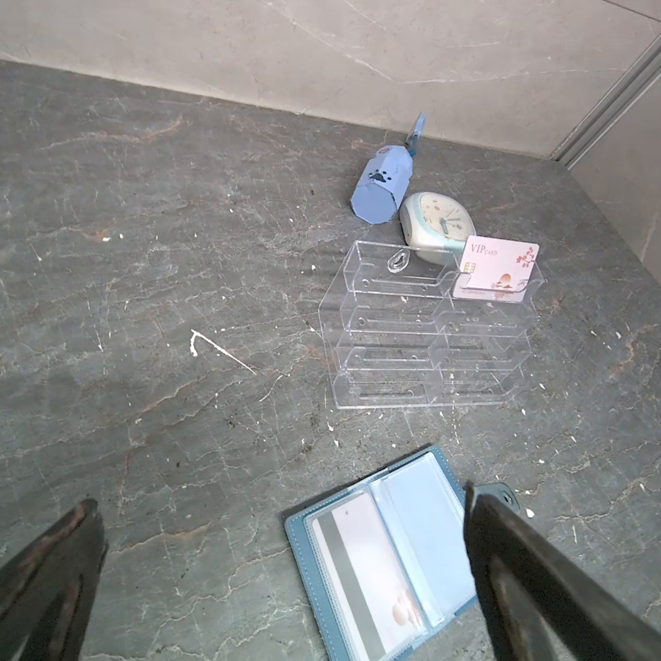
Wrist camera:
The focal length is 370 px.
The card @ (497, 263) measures 2.2 inches across.
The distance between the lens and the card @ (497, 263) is 13.9 inches.
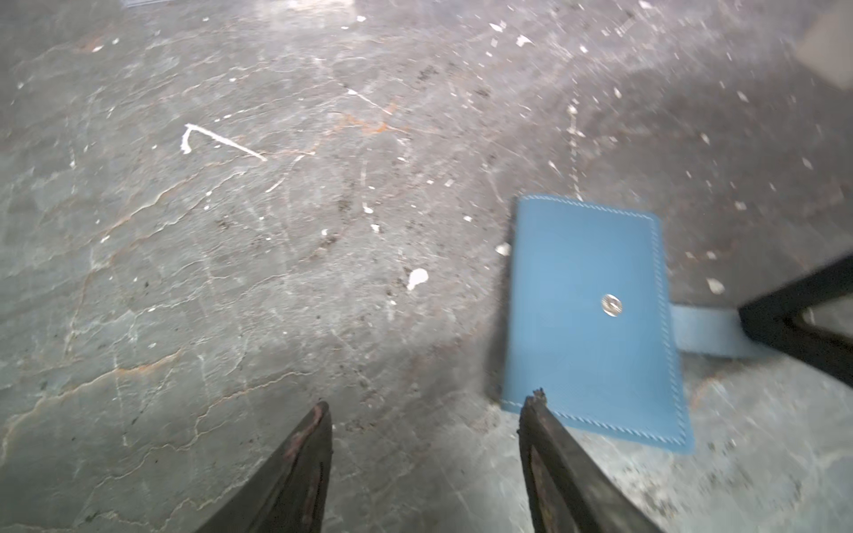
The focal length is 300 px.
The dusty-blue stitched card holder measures 2.9 inches across.
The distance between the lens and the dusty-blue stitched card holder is 5.3 inches.
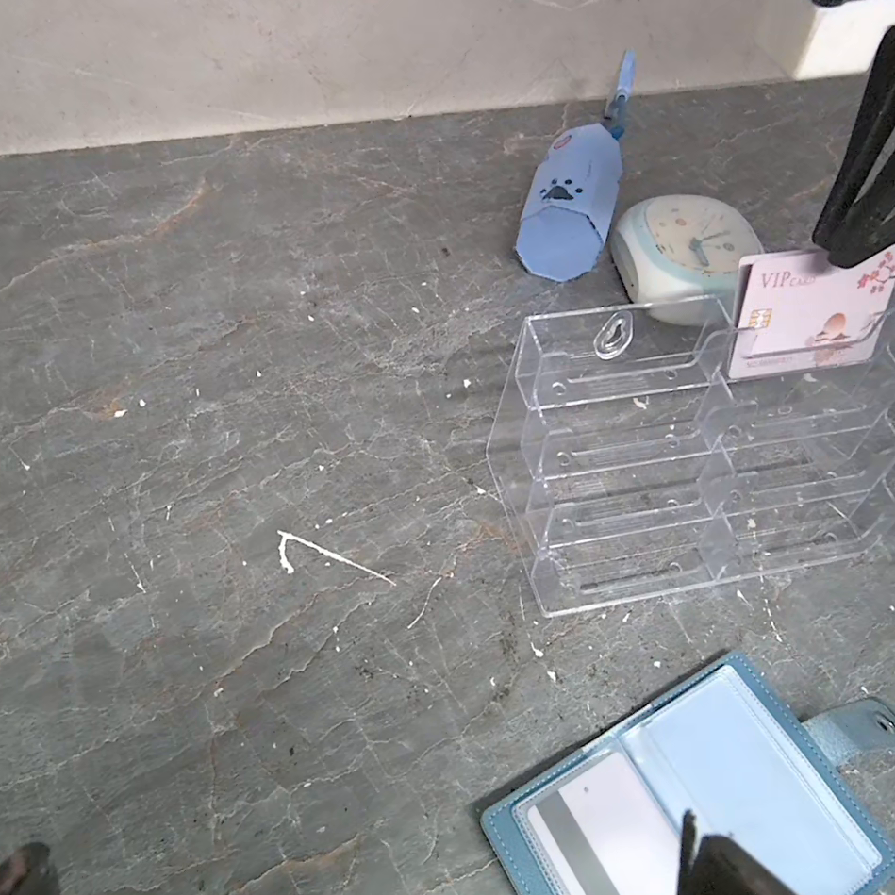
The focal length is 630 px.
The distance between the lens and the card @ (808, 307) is 12.6 inches.
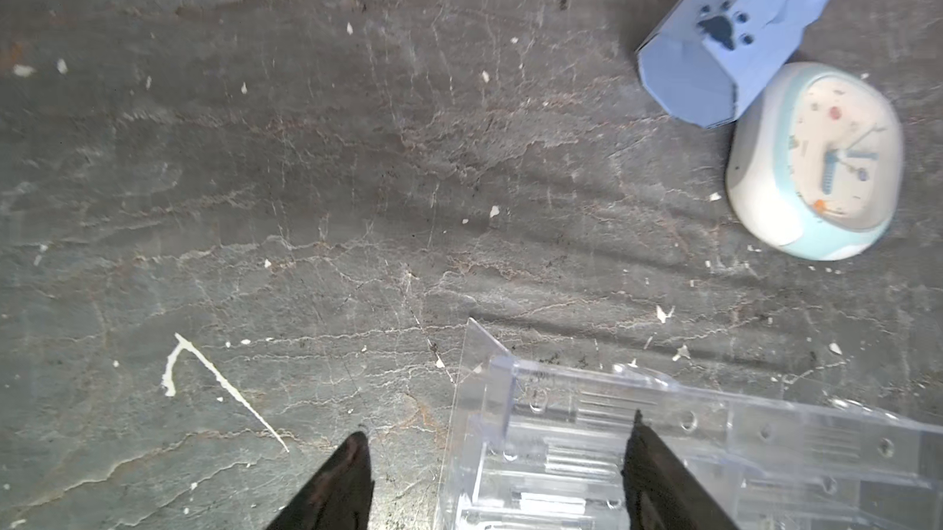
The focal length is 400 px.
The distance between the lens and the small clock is 8.8 inches.
